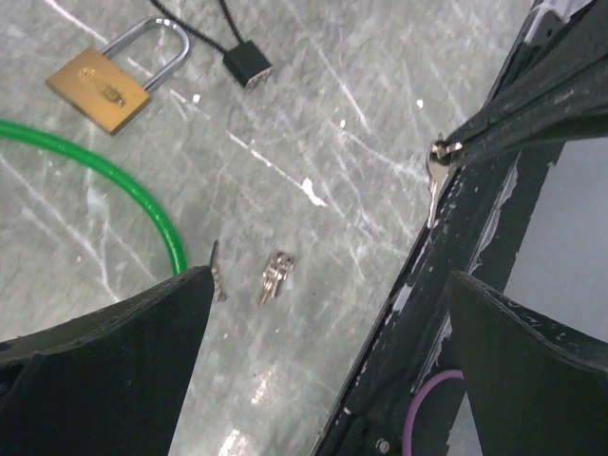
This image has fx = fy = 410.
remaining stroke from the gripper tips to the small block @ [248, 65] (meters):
0.268
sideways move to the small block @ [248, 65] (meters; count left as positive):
0.085
